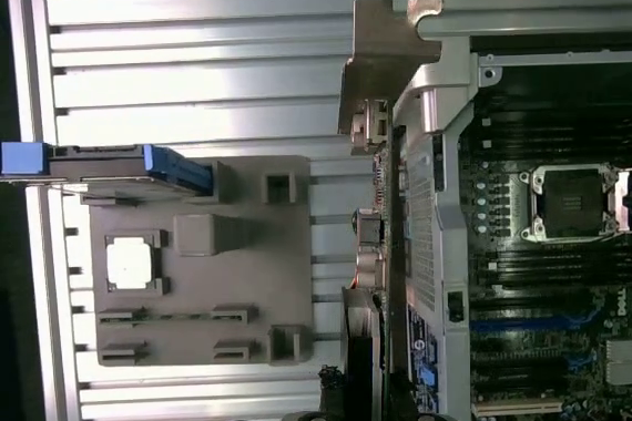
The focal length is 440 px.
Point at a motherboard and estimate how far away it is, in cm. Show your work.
Position in the image: (581, 196)
Edge pixels: (579, 109), (579, 419)
Span in pixels = 419 - 109 = 310 px
True span ≈ 30.7 cm
Distance from the camera = focal length * true span / span in pixels = 440 * 30.7 / 310 = 43.6 cm
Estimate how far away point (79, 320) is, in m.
0.446
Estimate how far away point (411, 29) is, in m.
0.112
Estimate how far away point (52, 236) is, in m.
0.438
